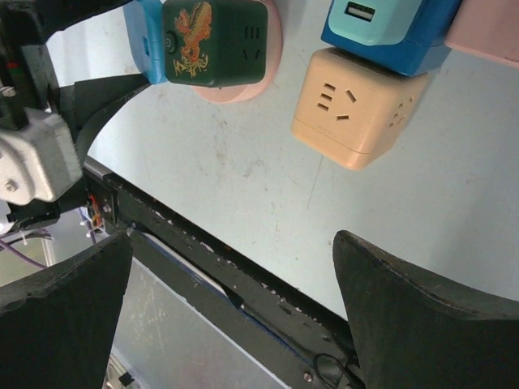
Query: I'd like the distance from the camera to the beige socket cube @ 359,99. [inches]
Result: 7.6
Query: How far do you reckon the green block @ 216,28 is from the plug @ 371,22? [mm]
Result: 108
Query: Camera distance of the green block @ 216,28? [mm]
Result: 219
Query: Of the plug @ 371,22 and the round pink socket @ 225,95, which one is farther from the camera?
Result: round pink socket
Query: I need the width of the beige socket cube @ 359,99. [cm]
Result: 7.0
